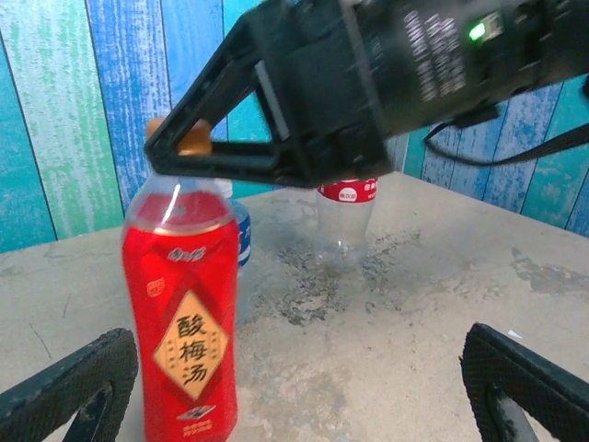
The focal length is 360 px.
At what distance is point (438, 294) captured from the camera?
1.416 feet

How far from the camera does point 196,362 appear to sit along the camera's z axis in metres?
0.20

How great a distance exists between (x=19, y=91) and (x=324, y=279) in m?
0.44

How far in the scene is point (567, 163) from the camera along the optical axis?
0.64 meters

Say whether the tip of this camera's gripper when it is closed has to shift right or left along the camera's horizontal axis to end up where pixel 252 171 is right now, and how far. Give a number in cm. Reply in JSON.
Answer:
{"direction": "left", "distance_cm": 1.8}

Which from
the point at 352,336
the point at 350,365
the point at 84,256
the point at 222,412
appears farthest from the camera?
the point at 84,256

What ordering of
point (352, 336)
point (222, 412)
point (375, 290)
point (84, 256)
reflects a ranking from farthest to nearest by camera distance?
point (84, 256)
point (375, 290)
point (352, 336)
point (222, 412)

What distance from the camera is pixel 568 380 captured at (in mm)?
63

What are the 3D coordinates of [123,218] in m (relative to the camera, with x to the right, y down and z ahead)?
(-0.273, -0.004, 0.566)

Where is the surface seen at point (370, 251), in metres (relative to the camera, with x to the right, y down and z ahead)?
(0.106, 0.043, 0.516)

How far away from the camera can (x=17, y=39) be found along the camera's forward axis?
41.9 cm

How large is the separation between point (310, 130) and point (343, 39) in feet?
0.10

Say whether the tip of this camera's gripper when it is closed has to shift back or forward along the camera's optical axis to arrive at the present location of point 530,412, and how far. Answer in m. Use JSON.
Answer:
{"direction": "back", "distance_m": 0.027}

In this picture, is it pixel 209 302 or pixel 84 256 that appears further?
pixel 84 256

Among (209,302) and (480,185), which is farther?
(480,185)

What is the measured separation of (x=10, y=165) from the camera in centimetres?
45.5

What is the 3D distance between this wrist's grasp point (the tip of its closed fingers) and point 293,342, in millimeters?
270

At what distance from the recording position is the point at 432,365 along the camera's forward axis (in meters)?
0.33

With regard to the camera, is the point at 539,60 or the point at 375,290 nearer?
the point at 539,60

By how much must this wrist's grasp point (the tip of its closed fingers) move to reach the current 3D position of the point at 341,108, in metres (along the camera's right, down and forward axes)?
(0.014, -0.069, 0.019)

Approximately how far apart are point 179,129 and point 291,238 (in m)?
0.39

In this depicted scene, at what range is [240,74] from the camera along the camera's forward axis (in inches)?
5.33

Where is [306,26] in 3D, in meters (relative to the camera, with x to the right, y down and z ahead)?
(0.003, -0.059, 0.109)

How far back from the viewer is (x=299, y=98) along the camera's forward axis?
0.12 meters

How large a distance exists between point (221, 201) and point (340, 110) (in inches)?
3.60

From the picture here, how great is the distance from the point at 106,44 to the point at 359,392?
1.698 feet

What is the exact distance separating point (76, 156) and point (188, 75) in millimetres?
202
